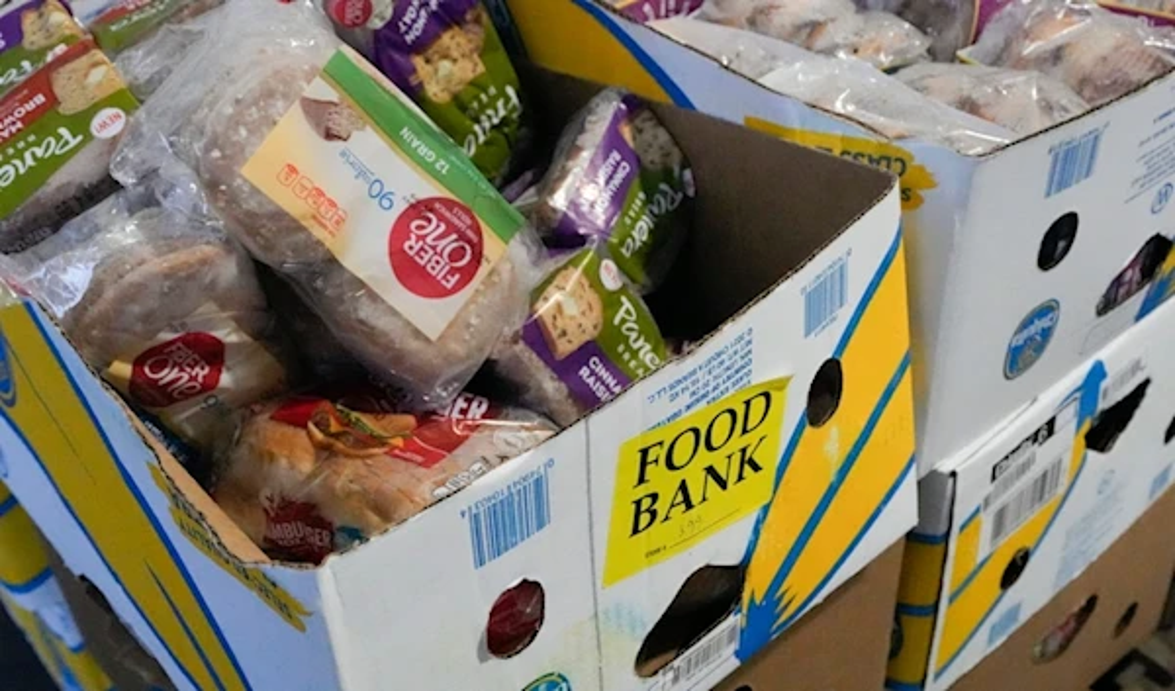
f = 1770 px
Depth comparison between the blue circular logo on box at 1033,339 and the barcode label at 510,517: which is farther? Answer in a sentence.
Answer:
The more distant is the blue circular logo on box.
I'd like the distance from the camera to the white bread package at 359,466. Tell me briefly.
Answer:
Maybe 40.5 inches.
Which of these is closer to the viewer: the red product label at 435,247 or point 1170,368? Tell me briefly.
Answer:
the red product label at 435,247
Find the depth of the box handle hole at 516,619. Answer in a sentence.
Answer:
I'd estimate 39.5 inches.
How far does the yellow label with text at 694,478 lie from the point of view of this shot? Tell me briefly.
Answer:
41.1 inches.
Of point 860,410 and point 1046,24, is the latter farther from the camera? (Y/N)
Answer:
Y.
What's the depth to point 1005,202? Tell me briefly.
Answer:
Maybe 45.9 inches.
